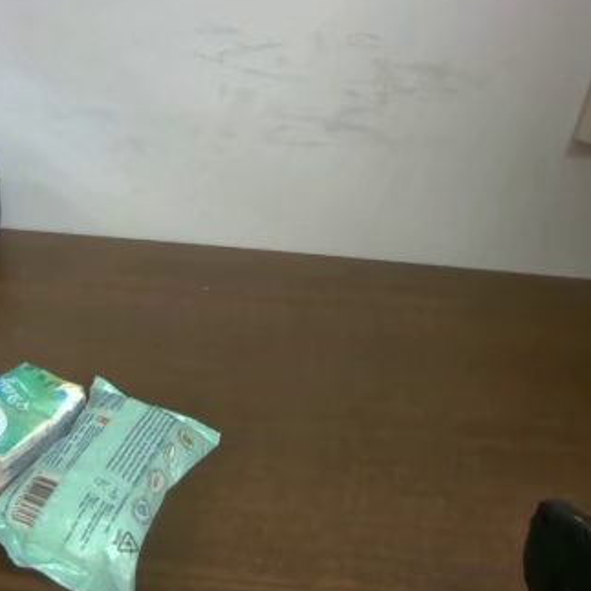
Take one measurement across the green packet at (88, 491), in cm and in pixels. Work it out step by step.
Actual size: about 10.0 cm
Opposite edges: (45, 575), (135, 401)
Apparent size = sqrt((135 - 45)^2 + (575 - 401)^2) = 196 px
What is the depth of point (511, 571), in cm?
29.6
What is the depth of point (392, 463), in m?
0.357
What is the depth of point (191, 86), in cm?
55.4
